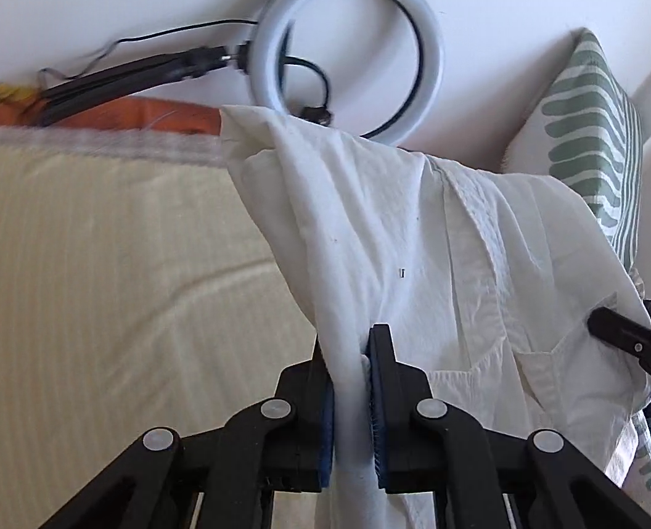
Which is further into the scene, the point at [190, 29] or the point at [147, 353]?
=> the point at [190, 29]
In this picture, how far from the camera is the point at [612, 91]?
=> 57.1 cm
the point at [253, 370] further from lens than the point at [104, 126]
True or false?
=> false
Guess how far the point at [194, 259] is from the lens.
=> 27.5 cm
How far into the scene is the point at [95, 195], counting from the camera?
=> 26.3 cm
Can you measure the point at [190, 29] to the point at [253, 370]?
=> 35.2 cm
